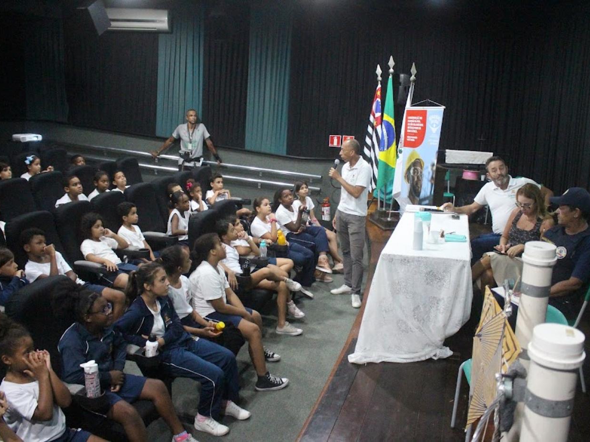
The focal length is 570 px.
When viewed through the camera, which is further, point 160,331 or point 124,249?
point 124,249

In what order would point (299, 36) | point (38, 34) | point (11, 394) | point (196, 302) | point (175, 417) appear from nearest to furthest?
point (11, 394) → point (175, 417) → point (196, 302) → point (299, 36) → point (38, 34)

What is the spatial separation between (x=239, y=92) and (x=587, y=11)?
4414mm

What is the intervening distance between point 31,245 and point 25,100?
23.1 ft

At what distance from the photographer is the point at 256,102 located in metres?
8.01

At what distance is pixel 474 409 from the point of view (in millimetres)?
1862

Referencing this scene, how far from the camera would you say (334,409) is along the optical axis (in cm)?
282

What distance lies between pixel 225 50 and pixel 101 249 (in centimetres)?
471

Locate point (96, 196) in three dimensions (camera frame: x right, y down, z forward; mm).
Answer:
(-1529, -191, 4461)

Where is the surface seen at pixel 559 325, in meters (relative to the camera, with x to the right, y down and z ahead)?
(0.56, 0.22, 1.20)

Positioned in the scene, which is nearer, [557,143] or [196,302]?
[196,302]

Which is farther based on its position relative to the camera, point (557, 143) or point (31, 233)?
point (557, 143)

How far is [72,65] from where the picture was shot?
29.5 ft

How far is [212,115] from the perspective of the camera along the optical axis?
27.0 ft

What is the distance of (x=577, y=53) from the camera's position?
5.86 meters

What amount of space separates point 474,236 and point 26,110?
7.70 meters

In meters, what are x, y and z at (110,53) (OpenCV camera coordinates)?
(-2.77, -2.52, 8.70)

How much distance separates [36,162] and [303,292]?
10.9ft

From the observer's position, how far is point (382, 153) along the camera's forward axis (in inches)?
264

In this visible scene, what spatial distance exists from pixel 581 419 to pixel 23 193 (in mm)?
4503

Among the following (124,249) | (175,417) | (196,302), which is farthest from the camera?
(124,249)

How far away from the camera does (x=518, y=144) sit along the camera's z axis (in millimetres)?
7300

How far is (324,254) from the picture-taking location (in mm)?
5605
